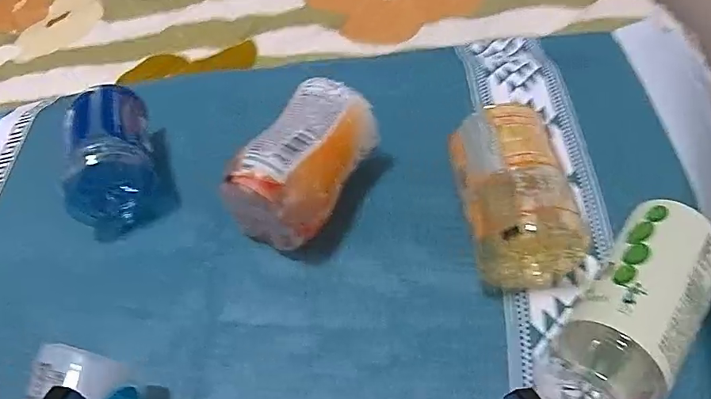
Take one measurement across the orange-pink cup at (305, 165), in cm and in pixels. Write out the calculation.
True size ≈ 5.3 cm
Edge pixels: (258, 136), (343, 189)
Size in pixels = √((343 - 258)² + (189 - 136)²) = 100 px
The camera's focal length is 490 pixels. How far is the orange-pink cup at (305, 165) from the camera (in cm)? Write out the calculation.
Distance = focal length · true size / size in pixels = 490 · 5.3 / 100 = 26.0 cm
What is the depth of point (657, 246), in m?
0.173
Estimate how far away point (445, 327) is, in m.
0.239
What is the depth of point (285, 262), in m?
0.277
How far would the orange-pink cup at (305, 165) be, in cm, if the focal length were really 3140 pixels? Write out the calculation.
Distance = focal length · true size / size in pixels = 3140 · 5.3 / 100 = 166.4 cm
